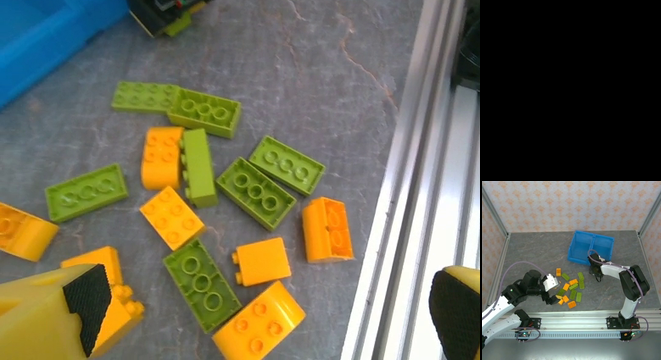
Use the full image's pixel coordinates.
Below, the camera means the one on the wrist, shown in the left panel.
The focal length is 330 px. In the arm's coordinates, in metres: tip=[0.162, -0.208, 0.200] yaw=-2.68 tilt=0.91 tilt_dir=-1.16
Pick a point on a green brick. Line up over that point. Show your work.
Green brick: at (203, 282)
Where the gripper would land: (260, 305)
Offset right in the image ≈ -0.043 m
Offset up in the image ≈ 0.018 m
Image right, in the arm's axes = (cos(yaw), sin(yaw)) = (cos(-2.68), sin(-2.68)) = (-0.895, -0.445)
Image up, in the arm's axes = (-sin(yaw), cos(yaw)) = (0.445, -0.895)
Move = offset right · image right + offset up · image up = -0.043 · (-0.895, -0.445) + 0.018 · (0.445, -0.895) = (0.046, 0.003) m
Target = tip + move = (0.162, -0.208) + (0.046, 0.003) = (0.208, -0.205) m
Distance to move = √(0.046² + 0.003²) = 0.046 m
Lined up already (within 0.02 m)? 0.046 ≥ 0.02, so no
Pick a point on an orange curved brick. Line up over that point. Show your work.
Orange curved brick: at (257, 322)
Where the gripper would land: (260, 305)
Offset right in the image ≈ -0.002 m
Offset up in the image ≈ -0.010 m
Image right, in the arm's axes = (cos(yaw), sin(yaw)) = (cos(-2.68), sin(-2.68)) = (-0.895, -0.445)
Image up, in the arm's axes = (-sin(yaw), cos(yaw)) = (0.445, -0.895)
Move = offset right · image right + offset up · image up = -0.002 · (-0.895, -0.445) + (-0.010) · (0.445, -0.895) = (-0.003, 0.010) m
Target = tip + move = (0.162, -0.208) + (-0.003, 0.010) = (0.159, -0.198) m
Distance to move = √((-0.003)² + 0.010²) = 0.010 m
Lined up already (within 0.02 m)? 0.010 < 0.02, so yes
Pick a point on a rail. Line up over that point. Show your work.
Rail: at (439, 166)
Where the gripper would land: (260, 305)
Offset right in the image ≈ 0.178 m
Offset up in the image ≈ 0.126 m
Image right, in the arm's axes = (cos(yaw), sin(yaw)) = (cos(-2.68), sin(-2.68)) = (-0.895, -0.445)
Image up, in the arm's axes = (-sin(yaw), cos(yaw)) = (0.445, -0.895)
Move = offset right · image right + offset up · image up = 0.178 · (-0.895, -0.445) + 0.126 · (0.445, -0.895) = (-0.103, -0.192) m
Target = tip + move = (0.162, -0.208) + (-0.103, -0.192) = (0.059, -0.400) m
Distance to move = √((-0.103)² + (-0.192)²) = 0.218 m
Lined up already (within 0.02 m)? 0.218 ≥ 0.02, so no
